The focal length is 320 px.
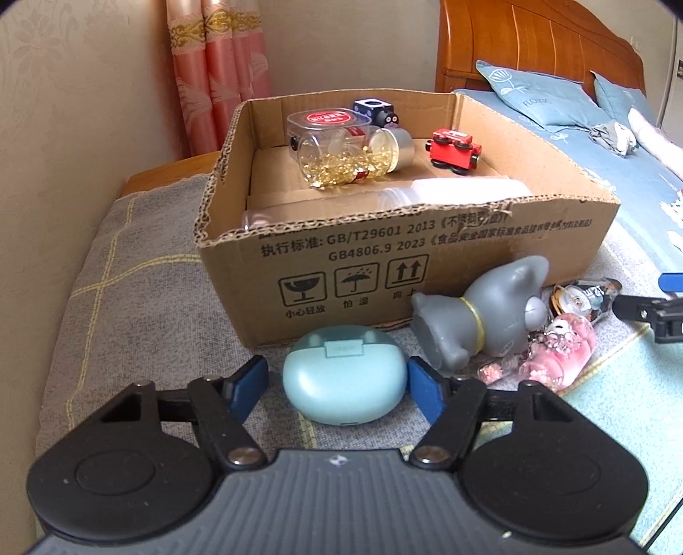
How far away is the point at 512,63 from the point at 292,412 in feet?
4.979

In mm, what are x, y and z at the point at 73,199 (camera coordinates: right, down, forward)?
(-254, -84, 218)

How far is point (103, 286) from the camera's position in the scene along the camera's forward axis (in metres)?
0.201

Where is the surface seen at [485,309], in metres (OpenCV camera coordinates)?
(0.069, 0.010, 0.136)

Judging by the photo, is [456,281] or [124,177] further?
[124,177]

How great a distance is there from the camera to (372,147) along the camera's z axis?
0.772ft

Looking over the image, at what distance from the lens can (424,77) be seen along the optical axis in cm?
115.2

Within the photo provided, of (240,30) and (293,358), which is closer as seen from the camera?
(293,358)

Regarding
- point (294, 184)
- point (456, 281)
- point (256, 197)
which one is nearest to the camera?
point (456, 281)

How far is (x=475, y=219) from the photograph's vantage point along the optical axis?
130 millimetres

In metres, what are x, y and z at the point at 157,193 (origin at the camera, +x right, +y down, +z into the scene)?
(-0.187, -0.097, 0.282)

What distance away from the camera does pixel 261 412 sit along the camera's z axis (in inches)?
5.77

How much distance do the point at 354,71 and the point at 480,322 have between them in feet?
4.311

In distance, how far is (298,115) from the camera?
278 millimetres

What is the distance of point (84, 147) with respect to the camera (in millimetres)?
232

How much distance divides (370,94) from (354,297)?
0.260m

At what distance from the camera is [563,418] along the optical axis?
0.221ft

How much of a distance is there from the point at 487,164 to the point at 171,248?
0.312 meters

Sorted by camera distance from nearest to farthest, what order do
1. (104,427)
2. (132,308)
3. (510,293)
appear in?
1. (104,427)
2. (510,293)
3. (132,308)

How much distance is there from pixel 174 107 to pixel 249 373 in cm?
66.7

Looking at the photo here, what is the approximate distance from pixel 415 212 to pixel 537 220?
74 mm

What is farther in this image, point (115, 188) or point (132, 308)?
point (115, 188)

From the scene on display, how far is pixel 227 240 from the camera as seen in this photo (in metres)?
0.111
